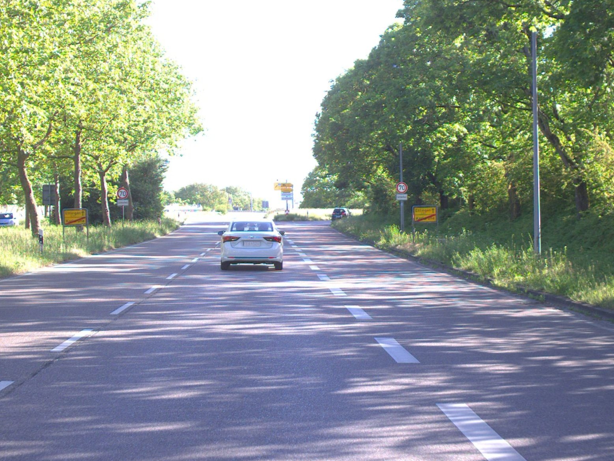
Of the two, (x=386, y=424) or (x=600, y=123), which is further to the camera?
(x=600, y=123)

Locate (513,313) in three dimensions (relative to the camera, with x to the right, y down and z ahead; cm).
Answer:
(351, 140, 2308)

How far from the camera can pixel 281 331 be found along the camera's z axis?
19.1 m

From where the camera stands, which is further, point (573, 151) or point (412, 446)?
point (573, 151)

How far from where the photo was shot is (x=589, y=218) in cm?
4173

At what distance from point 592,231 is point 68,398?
29.2 metres

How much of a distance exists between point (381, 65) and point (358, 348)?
186 ft

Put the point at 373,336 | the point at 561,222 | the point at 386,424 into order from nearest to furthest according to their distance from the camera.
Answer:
the point at 386,424, the point at 373,336, the point at 561,222

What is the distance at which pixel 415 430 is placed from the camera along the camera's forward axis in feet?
33.1

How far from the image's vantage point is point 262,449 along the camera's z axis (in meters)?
9.34

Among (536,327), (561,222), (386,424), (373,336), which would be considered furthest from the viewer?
(561,222)

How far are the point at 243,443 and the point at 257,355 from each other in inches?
241

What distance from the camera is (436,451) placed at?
9.35m

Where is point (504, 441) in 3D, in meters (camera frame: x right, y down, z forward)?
(1.42, 1.51, 9.75)

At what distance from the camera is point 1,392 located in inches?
483

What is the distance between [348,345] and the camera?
1718 centimetres

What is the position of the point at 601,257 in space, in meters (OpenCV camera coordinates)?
(7.76, 0.71, 35.63)

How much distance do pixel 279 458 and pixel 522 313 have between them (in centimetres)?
1457

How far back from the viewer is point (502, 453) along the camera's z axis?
30.5 feet

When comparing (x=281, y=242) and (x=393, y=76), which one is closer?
(x=281, y=242)

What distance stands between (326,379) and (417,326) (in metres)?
6.80

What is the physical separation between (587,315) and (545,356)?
6.90 m

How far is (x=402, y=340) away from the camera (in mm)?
17884
